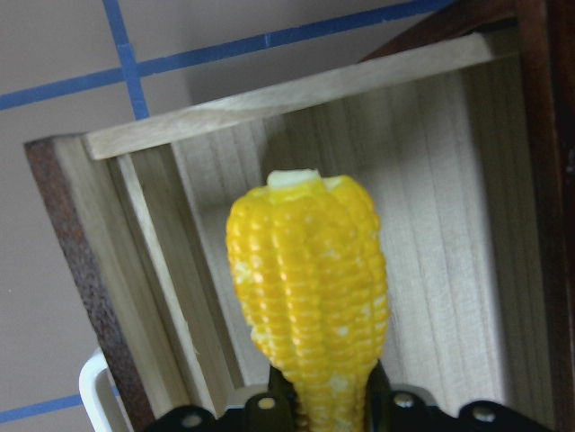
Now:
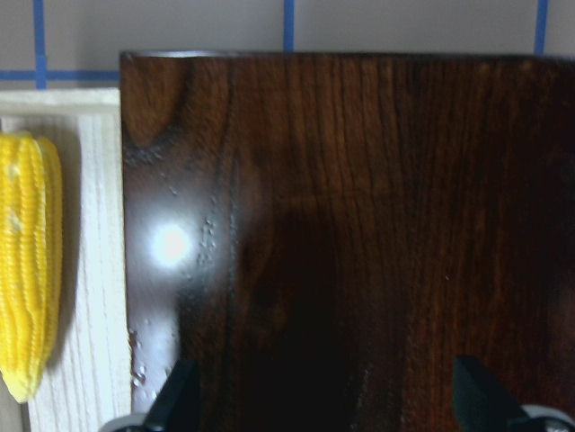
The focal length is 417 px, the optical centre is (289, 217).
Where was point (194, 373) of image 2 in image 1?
on the gripper
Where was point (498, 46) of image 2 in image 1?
out of view
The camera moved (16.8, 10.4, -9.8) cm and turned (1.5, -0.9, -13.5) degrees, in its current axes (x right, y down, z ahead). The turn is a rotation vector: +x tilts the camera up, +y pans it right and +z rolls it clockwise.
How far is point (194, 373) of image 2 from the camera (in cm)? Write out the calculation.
Match in image 1: it moves with the camera, so can't triangulate
Depth by eye ≈ 14.1 cm
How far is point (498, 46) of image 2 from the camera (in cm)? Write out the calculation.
Match in image 1: out of view, so can't triangulate
Depth by eye ≈ 41.1 cm
